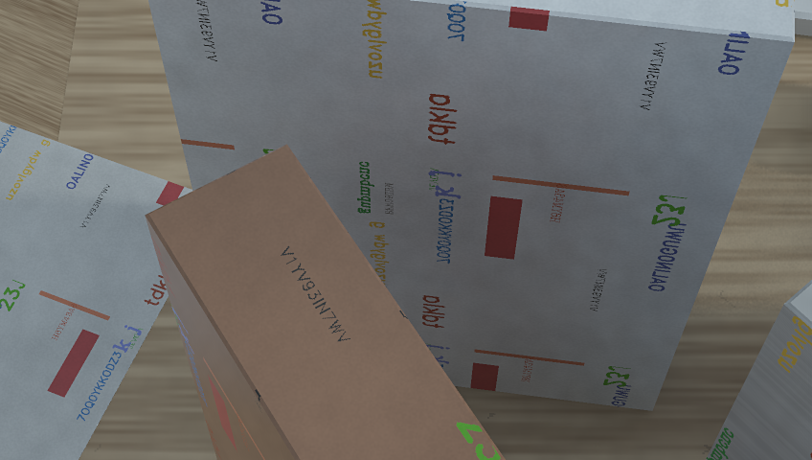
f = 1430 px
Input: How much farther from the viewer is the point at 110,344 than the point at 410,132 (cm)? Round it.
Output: Approximately 14 cm.
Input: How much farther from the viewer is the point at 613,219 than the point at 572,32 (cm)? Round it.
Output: Approximately 7 cm.
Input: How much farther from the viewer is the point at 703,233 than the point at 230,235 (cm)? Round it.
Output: Approximately 8 cm.
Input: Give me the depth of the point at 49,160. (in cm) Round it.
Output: Approximately 56 cm.
